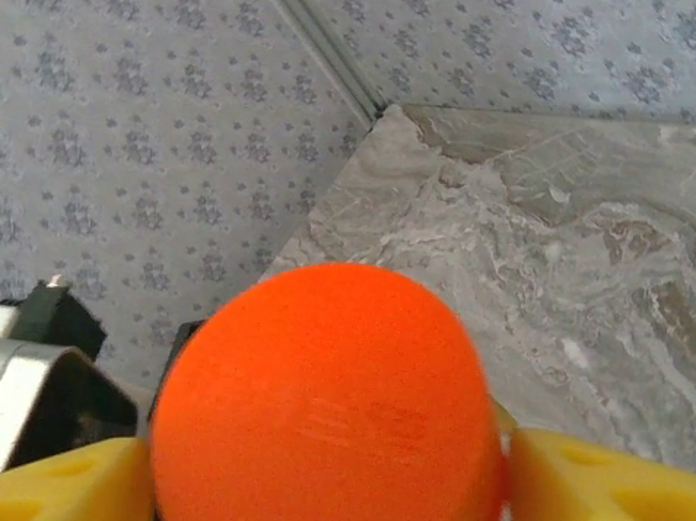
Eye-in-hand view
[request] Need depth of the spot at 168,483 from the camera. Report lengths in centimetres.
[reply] 7.5 centimetres
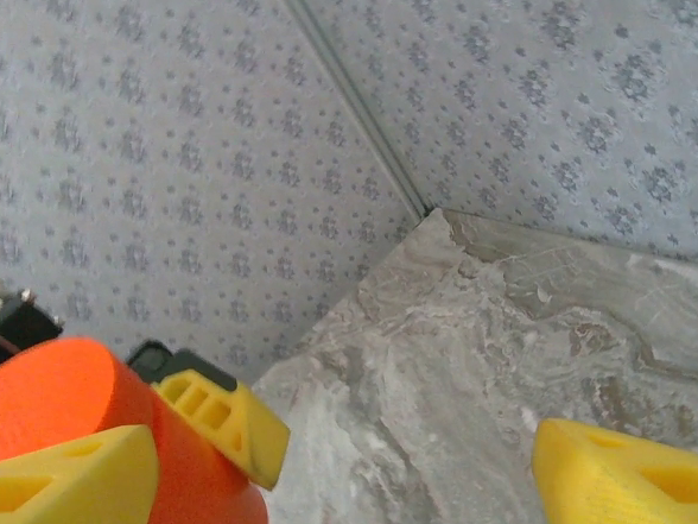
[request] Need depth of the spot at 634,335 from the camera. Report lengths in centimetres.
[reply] 50.6 centimetres
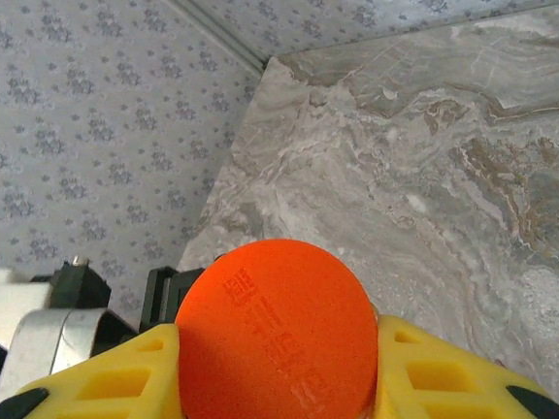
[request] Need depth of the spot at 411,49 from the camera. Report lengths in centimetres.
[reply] 54.6 centimetres
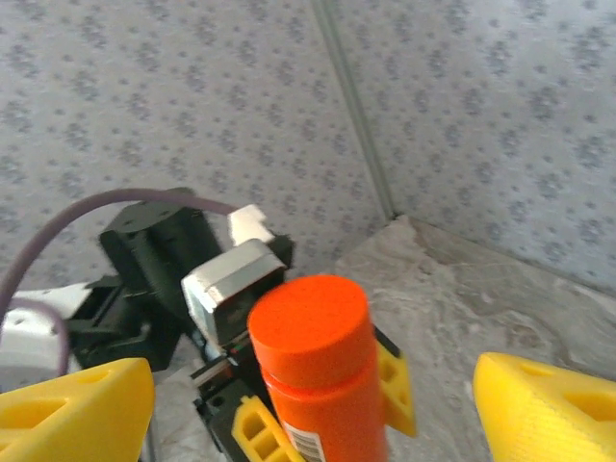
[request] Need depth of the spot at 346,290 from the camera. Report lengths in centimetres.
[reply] 15.5 centimetres
